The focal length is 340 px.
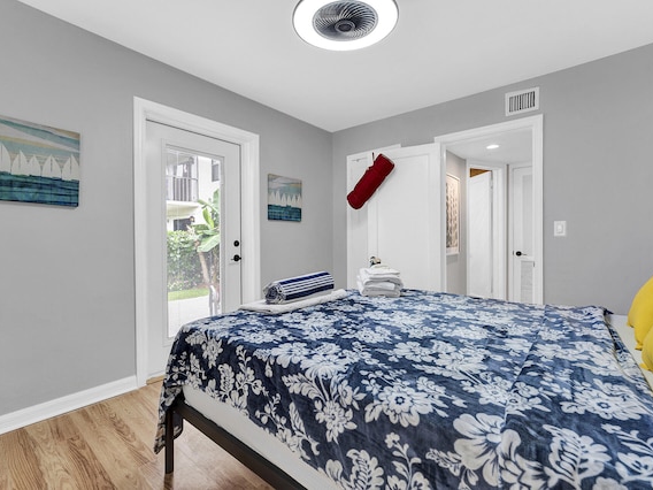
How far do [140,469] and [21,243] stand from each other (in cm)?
144

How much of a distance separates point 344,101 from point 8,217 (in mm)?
2749

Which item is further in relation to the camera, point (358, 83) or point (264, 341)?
point (358, 83)

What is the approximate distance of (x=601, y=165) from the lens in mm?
2574

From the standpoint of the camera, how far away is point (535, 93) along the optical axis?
283cm

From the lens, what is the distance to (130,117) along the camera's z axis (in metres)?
2.42

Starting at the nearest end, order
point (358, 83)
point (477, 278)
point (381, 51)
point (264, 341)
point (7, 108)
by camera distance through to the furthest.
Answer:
1. point (264, 341)
2. point (7, 108)
3. point (381, 51)
4. point (358, 83)
5. point (477, 278)

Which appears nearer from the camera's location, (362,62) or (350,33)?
(350,33)

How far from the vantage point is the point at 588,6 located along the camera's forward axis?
6.53 ft

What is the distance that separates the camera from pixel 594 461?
2.01 ft

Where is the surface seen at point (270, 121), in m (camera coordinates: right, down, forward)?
(-0.58, -1.28, 3.49)

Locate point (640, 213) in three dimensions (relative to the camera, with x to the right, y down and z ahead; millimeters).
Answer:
(2274, -229, 2435)

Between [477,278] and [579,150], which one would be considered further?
[477,278]

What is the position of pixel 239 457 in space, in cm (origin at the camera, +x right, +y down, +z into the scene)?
(-32, 79, 126)

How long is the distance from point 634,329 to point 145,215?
2935 millimetres

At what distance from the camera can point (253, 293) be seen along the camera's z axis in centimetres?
329

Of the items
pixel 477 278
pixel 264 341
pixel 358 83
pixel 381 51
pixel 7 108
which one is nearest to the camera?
pixel 264 341

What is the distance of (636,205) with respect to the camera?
2.45m

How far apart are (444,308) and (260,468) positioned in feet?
3.93

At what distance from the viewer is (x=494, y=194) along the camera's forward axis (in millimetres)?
5074

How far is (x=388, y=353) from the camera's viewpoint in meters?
1.18

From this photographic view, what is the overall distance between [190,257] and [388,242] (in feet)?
6.55

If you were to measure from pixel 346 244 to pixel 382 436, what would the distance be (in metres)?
3.32
